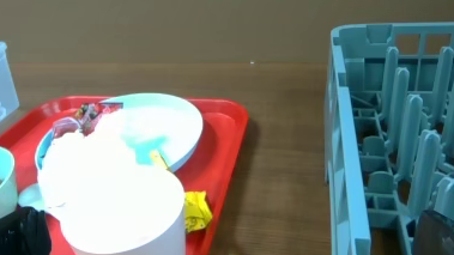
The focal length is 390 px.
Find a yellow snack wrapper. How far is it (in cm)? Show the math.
Position in the image: (198, 210)
Edge pixels: (198, 192), (198, 230)
Span in pixels = 230 − 192 = 38 px
Real span ≈ 3.3 cm
Depth = focal length × real span ÷ span in pixels = 390 × 3.3 ÷ 38 = 33.9 cm
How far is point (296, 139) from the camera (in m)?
0.44
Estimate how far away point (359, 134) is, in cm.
42.0
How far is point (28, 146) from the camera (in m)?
0.47
